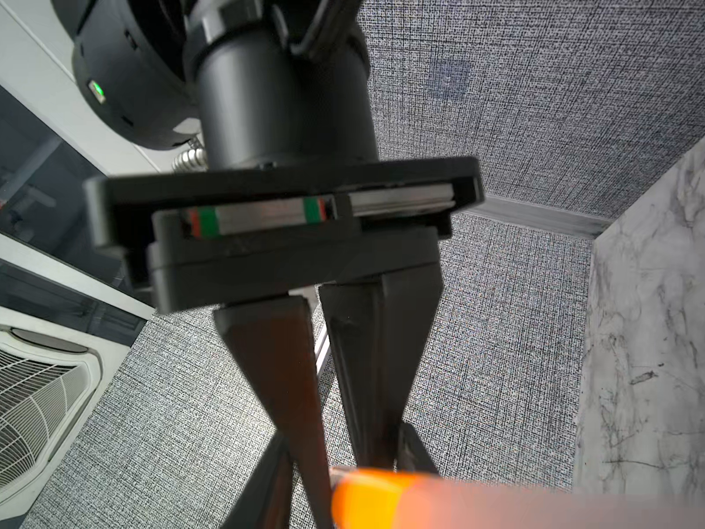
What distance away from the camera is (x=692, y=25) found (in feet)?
1.253

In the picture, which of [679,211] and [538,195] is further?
[538,195]

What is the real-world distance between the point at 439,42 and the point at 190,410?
0.834 metres

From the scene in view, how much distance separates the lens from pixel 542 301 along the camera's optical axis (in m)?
0.645

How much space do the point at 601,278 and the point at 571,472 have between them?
311mm

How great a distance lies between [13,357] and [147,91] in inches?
79.91

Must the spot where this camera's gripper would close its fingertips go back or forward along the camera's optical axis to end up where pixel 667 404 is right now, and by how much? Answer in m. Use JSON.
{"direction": "forward", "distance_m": 0.246}

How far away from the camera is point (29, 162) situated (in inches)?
53.45

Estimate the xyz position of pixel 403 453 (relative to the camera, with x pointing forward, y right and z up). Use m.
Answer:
(0.081, 0.014, -0.048)

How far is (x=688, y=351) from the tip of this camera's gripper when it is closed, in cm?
44.3

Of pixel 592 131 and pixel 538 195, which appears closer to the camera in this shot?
pixel 592 131

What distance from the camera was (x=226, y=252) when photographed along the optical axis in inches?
2.35

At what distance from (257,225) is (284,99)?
3.3cm

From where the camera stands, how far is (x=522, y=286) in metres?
0.667

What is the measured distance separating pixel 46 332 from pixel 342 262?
213.5cm

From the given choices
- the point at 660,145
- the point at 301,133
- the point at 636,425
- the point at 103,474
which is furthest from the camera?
the point at 103,474

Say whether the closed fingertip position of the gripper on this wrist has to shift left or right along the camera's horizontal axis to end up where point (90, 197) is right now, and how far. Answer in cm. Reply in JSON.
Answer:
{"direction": "left", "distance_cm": 4.9}

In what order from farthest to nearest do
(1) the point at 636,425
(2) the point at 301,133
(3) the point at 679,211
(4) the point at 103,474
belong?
(4) the point at 103,474
(3) the point at 679,211
(1) the point at 636,425
(2) the point at 301,133

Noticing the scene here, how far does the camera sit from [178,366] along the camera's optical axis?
686 millimetres

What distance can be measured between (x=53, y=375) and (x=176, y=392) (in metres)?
1.504

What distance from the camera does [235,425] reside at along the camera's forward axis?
0.617 m

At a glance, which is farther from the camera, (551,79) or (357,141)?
(551,79)

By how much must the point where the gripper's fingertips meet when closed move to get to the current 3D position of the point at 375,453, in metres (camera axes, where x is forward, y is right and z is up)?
(-0.003, 0.010, -0.003)

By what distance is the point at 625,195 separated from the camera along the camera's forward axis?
1.917 feet

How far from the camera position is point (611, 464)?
396mm

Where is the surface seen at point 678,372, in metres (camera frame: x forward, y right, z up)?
(0.339, 0.360, -0.112)

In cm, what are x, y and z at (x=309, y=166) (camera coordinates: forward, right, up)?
(7.0, -1.0, 2.2)
